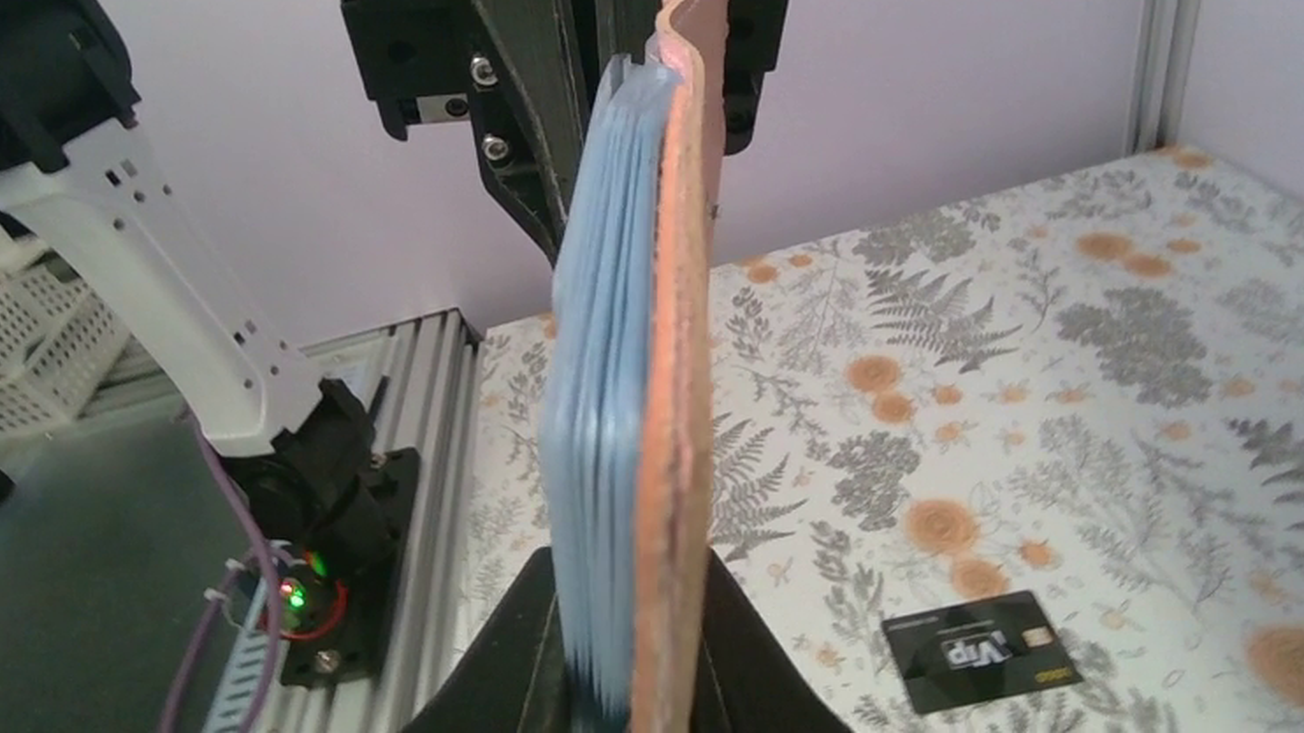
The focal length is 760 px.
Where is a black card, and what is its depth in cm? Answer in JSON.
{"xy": [979, 653], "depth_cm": 39.6}
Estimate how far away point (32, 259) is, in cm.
120.3
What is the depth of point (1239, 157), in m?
0.659
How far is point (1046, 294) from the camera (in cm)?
59.8
